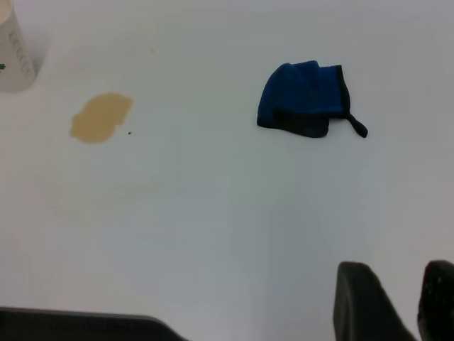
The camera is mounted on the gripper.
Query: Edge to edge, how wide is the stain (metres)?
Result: About 0.097 meters.
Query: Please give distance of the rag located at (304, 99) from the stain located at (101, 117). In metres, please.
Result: About 0.291 meters.
